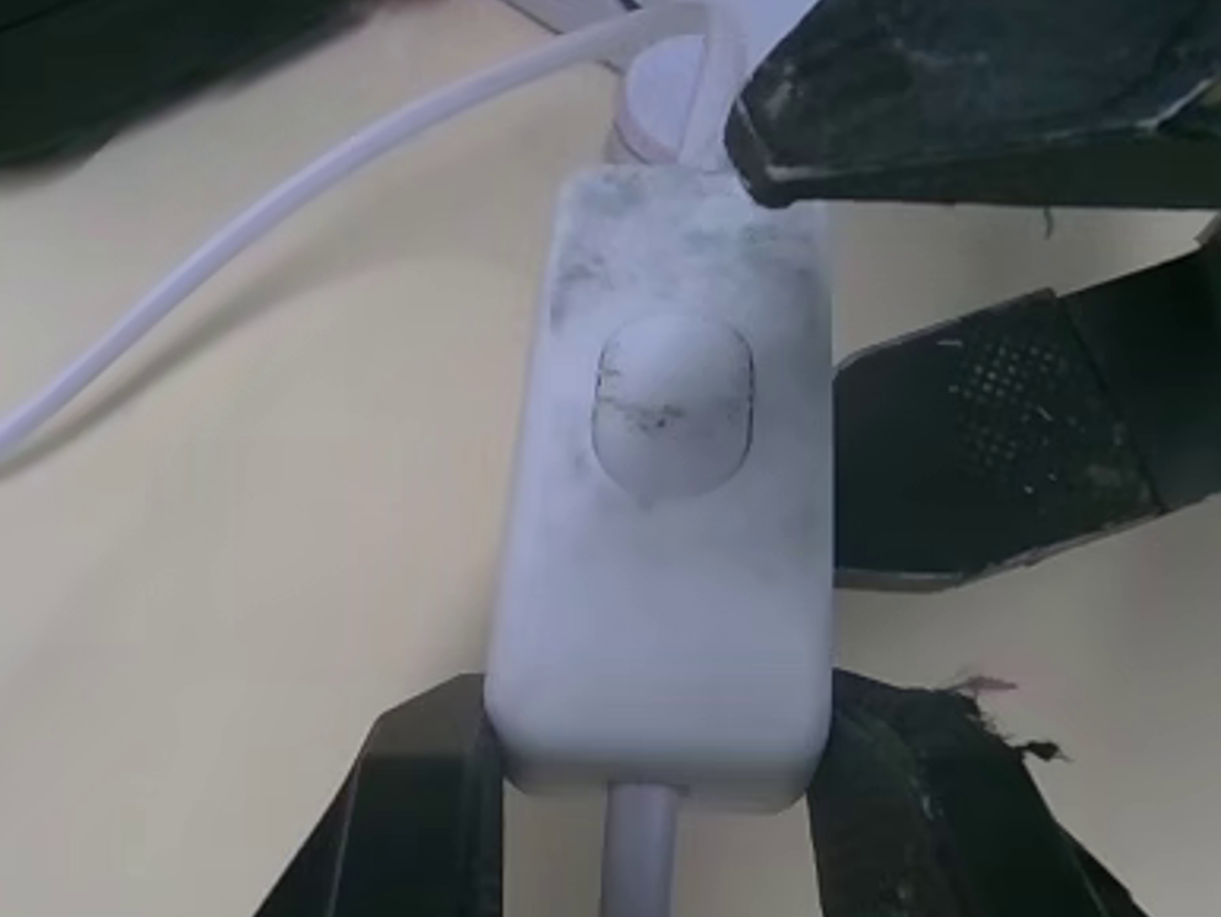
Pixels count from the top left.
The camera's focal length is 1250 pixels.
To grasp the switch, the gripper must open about 24 millimetres.
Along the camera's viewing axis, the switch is 93 millimetres out.
